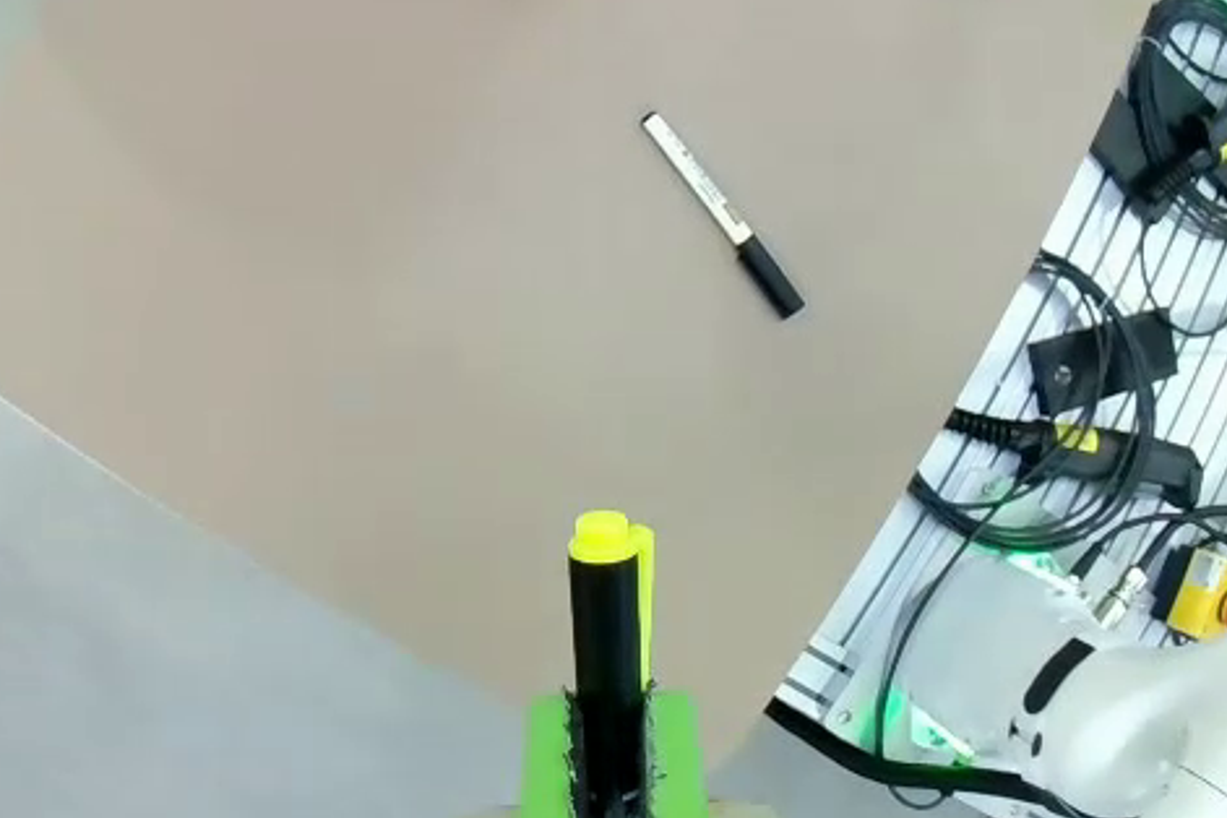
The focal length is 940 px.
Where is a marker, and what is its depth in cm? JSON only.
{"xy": [767, 272], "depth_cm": 50.8}
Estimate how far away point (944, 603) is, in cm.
68.6
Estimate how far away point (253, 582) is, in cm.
141.6
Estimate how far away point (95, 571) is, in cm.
138.3
